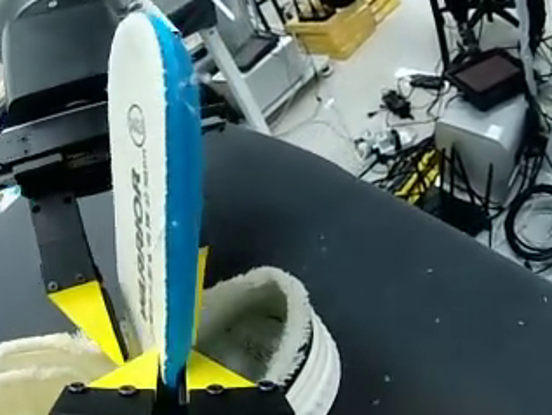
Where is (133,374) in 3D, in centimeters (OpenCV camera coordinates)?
(-3.7, 4.6, 8.7)

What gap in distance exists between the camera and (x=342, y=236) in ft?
0.738

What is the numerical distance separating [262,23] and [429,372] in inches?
85.83

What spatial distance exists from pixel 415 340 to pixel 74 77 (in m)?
0.197

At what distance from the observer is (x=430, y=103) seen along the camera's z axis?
147.8 cm

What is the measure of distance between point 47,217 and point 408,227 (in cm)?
19.0

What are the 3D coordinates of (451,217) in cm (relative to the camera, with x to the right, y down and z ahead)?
(50.4, 2.3, 95.8)

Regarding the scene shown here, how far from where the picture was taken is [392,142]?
1.342m

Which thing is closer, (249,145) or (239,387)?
(239,387)

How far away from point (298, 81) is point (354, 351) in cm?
178.8

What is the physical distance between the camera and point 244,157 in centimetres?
32.2

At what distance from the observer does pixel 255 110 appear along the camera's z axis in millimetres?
1578

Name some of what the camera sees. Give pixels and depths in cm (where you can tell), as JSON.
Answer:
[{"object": "insole", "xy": [155, 175]}, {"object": "shoe", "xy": [274, 321], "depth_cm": 15.3}]

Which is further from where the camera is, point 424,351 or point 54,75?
point 424,351

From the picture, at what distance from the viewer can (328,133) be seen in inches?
63.28

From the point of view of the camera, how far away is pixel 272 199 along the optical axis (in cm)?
27.1

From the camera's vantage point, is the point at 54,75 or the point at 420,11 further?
the point at 420,11

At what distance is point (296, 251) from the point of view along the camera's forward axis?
0.752 feet
